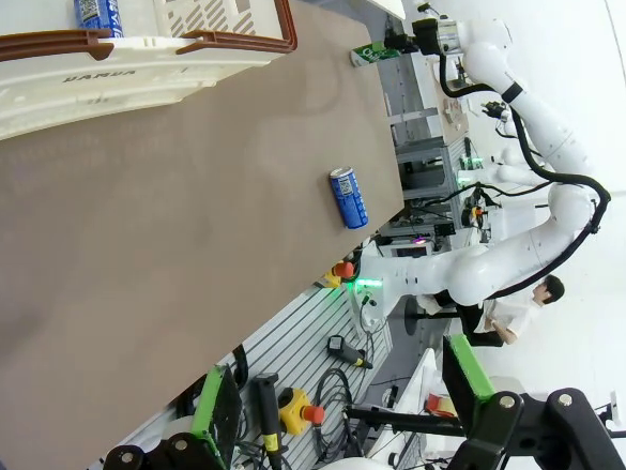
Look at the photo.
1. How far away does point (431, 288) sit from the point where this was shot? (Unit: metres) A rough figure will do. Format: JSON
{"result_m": 1.04}
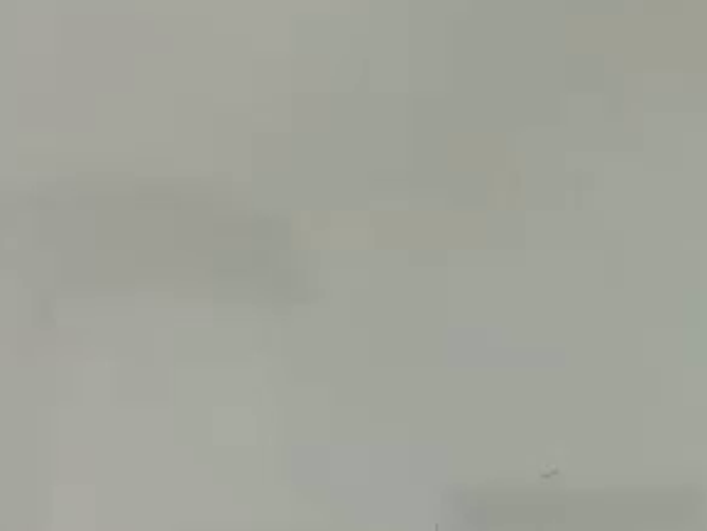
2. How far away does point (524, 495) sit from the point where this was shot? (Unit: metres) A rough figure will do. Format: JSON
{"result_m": 0.27}
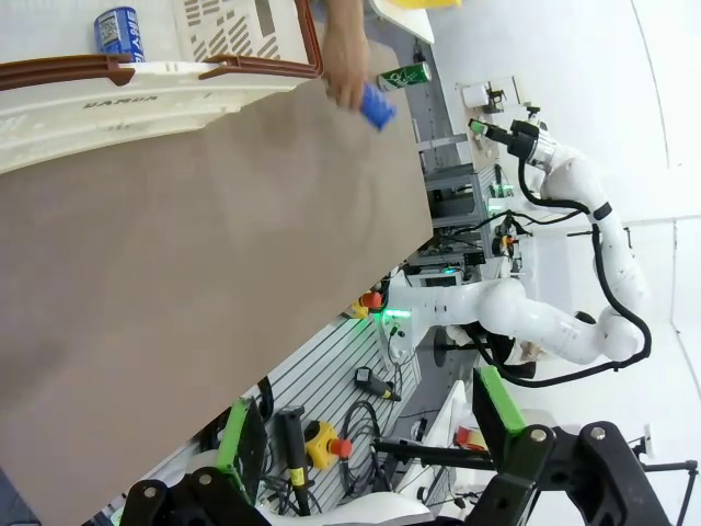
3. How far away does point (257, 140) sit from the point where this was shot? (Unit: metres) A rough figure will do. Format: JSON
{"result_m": 0.58}
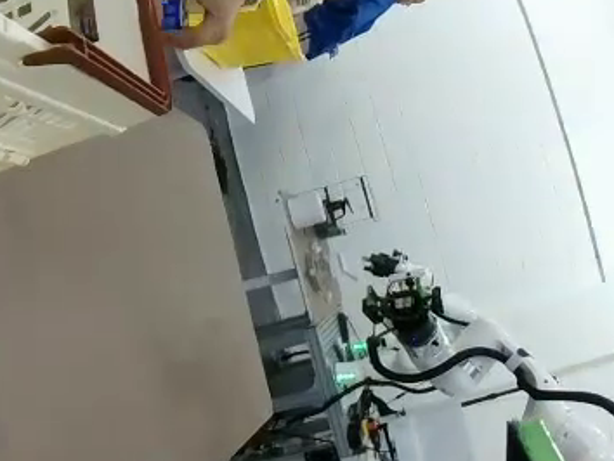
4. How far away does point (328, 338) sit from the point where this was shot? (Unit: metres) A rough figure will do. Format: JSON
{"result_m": 2.91}
